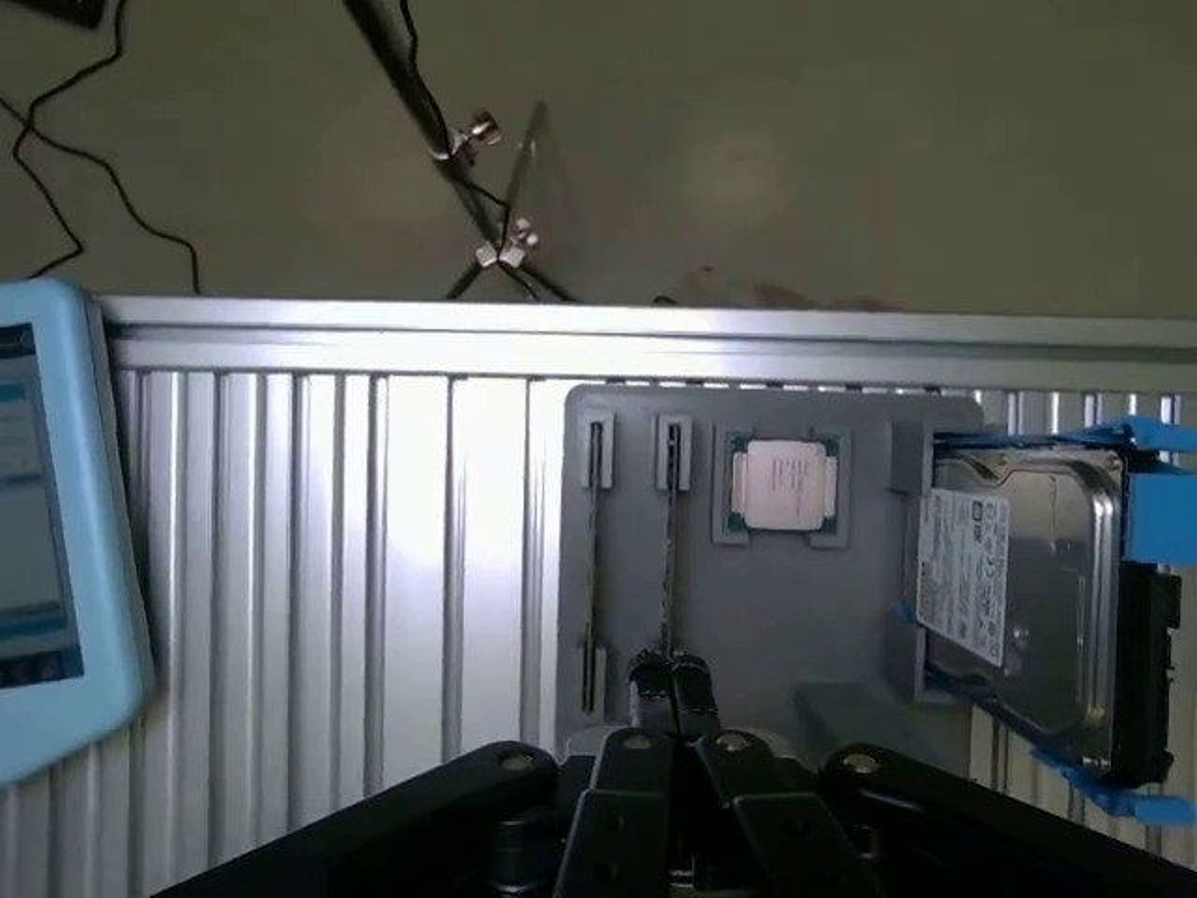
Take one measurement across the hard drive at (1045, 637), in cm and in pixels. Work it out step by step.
Real size ≈ 10.1 cm
Opposite edges: (1042, 750), (1052, 445)
Apparent size = √((1052 - 1042)² + (750 - 445)²) = 305 px
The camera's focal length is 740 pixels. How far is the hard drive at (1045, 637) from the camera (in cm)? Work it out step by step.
Depth = focal length × real size / apparent size = 740 × 10.1 / 305 = 24.5 cm
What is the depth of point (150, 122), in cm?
123.2
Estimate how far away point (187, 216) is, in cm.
122.5
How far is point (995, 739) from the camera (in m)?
0.371
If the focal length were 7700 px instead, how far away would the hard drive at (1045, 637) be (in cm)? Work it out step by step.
Depth = focal length × real size / apparent size = 7700 × 10.1 / 305 = 255.0 cm
